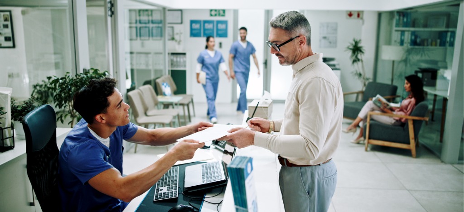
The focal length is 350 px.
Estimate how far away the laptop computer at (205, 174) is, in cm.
196.0
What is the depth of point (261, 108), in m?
2.715
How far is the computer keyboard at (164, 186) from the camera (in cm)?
189.2
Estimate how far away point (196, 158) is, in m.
2.340
